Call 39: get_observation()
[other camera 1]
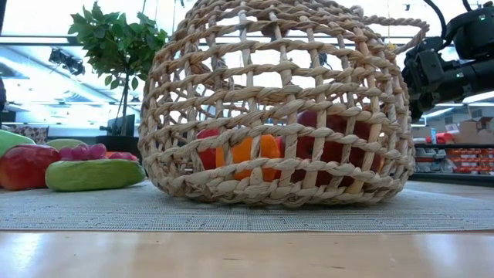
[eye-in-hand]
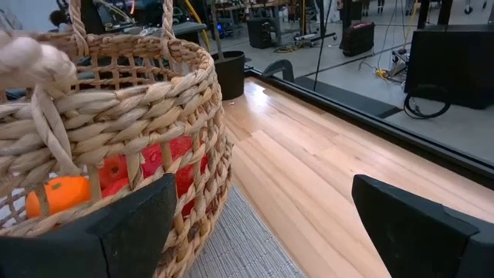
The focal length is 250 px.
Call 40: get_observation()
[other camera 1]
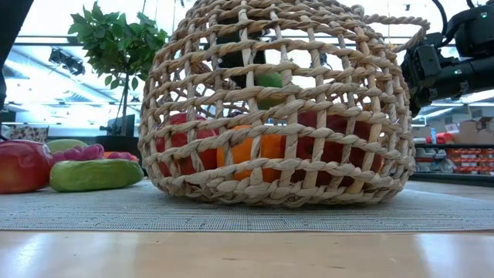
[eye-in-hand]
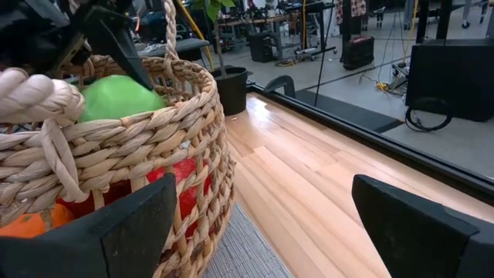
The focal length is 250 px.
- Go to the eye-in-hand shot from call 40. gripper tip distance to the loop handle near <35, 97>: 98 millimetres
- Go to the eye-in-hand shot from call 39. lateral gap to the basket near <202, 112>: 40 millimetres to the left
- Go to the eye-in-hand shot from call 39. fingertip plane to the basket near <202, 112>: 70 millimetres
